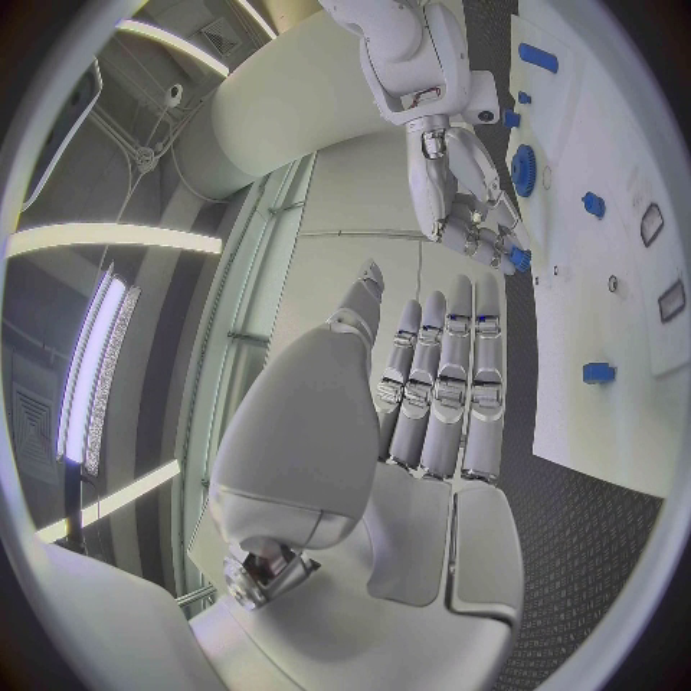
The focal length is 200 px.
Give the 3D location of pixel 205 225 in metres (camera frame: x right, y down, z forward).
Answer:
(-1.334, -0.919, 1.374)

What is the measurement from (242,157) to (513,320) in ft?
6.221

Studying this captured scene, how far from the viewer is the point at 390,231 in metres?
1.111

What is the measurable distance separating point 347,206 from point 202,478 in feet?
7.101

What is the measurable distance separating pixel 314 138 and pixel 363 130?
0.407m

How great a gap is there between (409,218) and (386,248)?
0.745ft

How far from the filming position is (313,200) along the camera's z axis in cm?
140.7

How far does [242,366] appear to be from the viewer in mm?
1441

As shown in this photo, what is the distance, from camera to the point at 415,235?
3.439ft

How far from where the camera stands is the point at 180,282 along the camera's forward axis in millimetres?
1271

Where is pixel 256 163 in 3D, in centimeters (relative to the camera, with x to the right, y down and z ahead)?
(-79.3, -127.2, 127.0)

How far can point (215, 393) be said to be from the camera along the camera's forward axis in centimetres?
144.5

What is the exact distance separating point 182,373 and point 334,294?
51.85 inches

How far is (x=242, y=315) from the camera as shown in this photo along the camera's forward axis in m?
1.538

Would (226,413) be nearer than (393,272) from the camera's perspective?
No

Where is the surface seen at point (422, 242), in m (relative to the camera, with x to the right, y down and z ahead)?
(0.416, -0.497, 1.024)

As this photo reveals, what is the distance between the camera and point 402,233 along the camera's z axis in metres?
1.079

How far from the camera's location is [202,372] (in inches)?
52.59

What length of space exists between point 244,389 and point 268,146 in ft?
5.165
